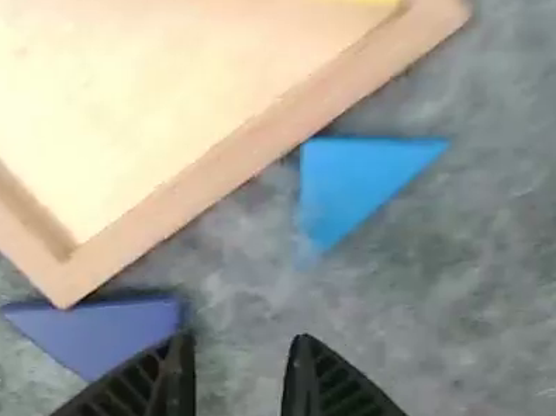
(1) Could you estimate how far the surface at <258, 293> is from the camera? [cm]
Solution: 17.7 cm.
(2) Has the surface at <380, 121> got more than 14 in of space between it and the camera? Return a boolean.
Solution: False
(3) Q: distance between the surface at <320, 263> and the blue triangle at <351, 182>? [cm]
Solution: 2.9 cm.
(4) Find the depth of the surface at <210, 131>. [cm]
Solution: 15.6 cm.
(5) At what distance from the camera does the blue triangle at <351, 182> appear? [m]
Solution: 0.156 m.
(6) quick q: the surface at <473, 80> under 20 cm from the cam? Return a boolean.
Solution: True
